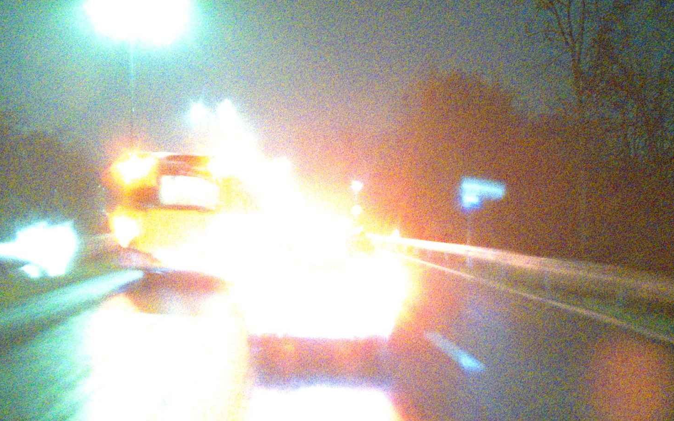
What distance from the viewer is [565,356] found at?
9.26 metres

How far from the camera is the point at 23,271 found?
17.5m

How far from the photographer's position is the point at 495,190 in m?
28.1

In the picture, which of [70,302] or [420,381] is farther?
[70,302]

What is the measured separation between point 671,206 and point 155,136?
63.1 feet

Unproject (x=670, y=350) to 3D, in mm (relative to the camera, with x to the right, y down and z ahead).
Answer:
(4255, 1704, 9607)

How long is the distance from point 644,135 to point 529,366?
113ft

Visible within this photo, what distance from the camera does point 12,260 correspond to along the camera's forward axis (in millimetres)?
16272

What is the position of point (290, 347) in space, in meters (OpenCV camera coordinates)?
(-0.51, 1.41, 8.05)

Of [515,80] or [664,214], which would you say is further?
[515,80]

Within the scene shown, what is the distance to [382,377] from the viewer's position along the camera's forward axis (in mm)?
7868

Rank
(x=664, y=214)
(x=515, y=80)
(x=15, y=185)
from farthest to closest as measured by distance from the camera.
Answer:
(x=15, y=185) → (x=515, y=80) → (x=664, y=214)

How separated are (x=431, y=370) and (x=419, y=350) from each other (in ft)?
4.46

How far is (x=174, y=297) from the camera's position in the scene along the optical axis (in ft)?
58.4

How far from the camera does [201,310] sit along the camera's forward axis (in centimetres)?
1777

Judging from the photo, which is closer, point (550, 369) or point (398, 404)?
point (398, 404)

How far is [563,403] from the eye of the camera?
22.3ft

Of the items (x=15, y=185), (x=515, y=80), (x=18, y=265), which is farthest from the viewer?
(x=15, y=185)

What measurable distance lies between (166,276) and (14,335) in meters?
7.70

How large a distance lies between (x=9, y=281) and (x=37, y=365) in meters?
8.96

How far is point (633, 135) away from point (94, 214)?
89.6ft

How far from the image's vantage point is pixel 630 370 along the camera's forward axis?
8334 mm

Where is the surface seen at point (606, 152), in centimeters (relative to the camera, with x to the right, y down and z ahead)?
(1394, -285, 3908)
